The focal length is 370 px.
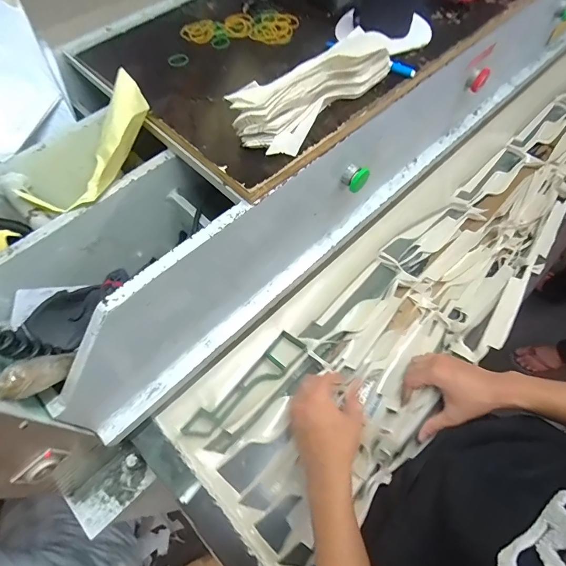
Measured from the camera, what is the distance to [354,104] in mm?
466

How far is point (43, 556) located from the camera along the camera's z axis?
793 millimetres

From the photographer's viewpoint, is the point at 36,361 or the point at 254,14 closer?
the point at 36,361

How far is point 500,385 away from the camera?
48.6 centimetres

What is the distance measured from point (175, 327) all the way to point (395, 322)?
39.0 centimetres

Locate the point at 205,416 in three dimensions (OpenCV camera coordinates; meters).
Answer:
(-0.115, 0.199, 0.551)

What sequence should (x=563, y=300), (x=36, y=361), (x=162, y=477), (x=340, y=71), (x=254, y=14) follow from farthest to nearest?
(x=563, y=300)
(x=254, y=14)
(x=162, y=477)
(x=340, y=71)
(x=36, y=361)

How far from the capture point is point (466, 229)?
728mm

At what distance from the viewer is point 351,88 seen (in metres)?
0.457

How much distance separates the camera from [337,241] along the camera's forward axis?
0.624 m

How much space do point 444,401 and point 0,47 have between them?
31.18 inches

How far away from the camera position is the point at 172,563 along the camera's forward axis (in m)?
1.314

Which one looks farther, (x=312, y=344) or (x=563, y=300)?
(x=563, y=300)

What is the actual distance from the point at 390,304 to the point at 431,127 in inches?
28.02

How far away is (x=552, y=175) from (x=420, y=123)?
0.449 m

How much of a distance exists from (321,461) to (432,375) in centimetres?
20.0

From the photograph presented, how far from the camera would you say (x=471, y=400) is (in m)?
0.490

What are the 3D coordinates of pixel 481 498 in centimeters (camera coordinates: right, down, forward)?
(18.2, 19.8, 34.0)

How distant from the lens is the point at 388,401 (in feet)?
1.842

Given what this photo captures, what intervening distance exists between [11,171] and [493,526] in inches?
25.93

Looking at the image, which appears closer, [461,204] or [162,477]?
[162,477]

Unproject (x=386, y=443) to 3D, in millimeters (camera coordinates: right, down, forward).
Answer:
(144, 222, 512)

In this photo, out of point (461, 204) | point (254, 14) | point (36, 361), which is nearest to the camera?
point (36, 361)
